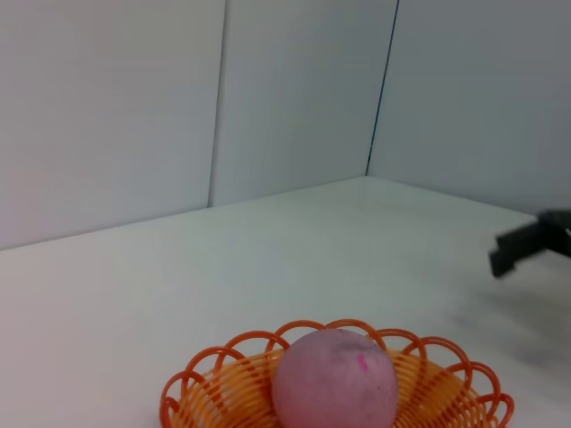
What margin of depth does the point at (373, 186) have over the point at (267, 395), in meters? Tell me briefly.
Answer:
0.572 m more distance.
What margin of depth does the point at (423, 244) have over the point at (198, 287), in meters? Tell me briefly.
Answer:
0.174 m more distance.
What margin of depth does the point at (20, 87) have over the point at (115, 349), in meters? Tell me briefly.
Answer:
0.092 m more distance.
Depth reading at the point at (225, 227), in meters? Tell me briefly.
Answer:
Roughly 0.584 m from the viewpoint.
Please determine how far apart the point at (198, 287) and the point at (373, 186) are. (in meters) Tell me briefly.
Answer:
Just about 0.480 m.
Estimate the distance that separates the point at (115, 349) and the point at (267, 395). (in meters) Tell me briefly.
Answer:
~0.111 m
